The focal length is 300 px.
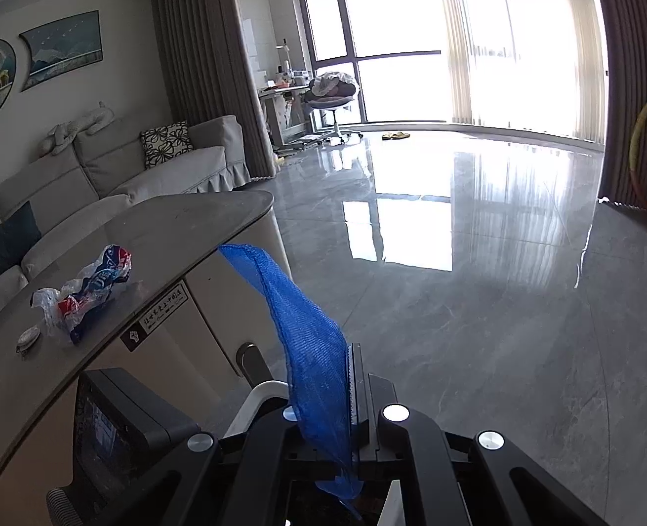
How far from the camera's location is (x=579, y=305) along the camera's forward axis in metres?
0.648

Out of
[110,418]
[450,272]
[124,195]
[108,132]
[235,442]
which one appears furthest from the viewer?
[108,132]

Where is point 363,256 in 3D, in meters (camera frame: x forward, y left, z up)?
(1.113, -0.146, 0.026)

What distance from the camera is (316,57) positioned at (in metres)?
3.378

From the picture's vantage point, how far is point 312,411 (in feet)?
0.256

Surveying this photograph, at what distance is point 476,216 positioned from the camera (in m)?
1.222

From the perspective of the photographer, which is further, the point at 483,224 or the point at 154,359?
the point at 483,224

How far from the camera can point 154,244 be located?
1.603 feet

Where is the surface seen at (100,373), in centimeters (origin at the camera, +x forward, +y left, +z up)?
(13.0, 12.9, -6.0)

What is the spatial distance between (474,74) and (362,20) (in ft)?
4.995

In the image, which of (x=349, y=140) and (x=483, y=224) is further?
(x=349, y=140)

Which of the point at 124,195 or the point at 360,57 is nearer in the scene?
the point at 124,195

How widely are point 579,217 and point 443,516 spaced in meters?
1.608

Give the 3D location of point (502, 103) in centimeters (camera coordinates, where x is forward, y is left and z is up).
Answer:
(256.8, -190.5, 179.0)

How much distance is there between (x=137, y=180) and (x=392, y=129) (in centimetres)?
289.7

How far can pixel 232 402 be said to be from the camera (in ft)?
2.168

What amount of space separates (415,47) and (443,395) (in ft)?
11.981

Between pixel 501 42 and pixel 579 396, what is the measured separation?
11.236 ft

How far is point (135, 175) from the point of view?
180.4 cm

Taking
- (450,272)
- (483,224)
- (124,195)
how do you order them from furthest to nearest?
(124,195)
(483,224)
(450,272)

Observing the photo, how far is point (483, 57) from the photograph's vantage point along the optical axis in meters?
2.367

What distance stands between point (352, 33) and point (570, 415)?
4.098 metres

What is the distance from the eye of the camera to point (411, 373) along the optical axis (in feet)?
2.074
